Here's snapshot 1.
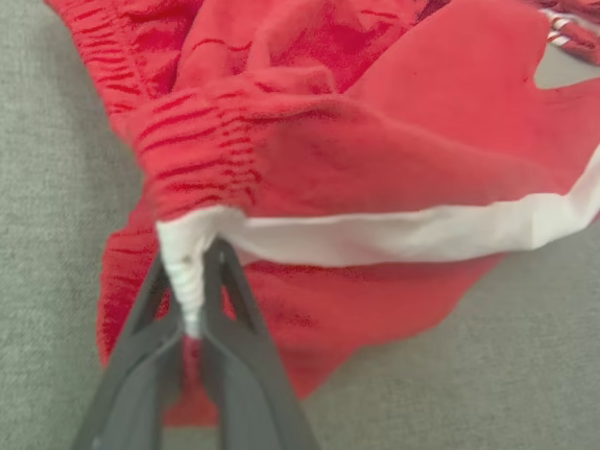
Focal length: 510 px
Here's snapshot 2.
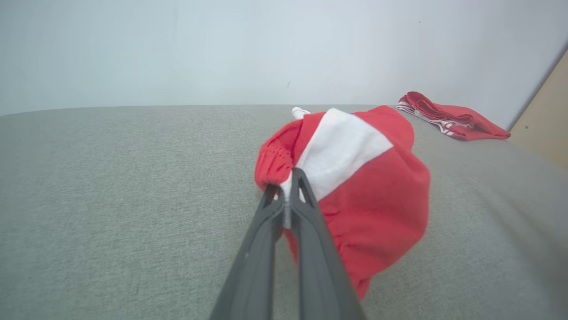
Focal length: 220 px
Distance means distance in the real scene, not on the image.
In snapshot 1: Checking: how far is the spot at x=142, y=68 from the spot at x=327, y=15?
Just about 95 mm.

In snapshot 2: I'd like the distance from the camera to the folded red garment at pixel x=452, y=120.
The depth is 428 mm.

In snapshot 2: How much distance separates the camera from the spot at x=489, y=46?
The depth is 734 mm.

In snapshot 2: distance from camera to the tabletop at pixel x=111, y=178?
About 217 mm.

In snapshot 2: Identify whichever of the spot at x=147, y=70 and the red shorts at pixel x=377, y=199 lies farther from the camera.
The spot at x=147, y=70 is more distant.

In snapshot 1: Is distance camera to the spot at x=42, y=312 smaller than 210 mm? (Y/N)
Y

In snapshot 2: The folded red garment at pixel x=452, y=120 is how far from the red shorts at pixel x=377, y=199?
The distance is about 434 mm.

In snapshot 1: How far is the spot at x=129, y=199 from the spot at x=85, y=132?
It comes to 33 mm.

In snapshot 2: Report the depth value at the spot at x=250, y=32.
I'd say 511 mm.

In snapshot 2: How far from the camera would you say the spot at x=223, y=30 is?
492 mm.

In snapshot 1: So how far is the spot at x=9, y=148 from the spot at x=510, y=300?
It comes to 200 mm.

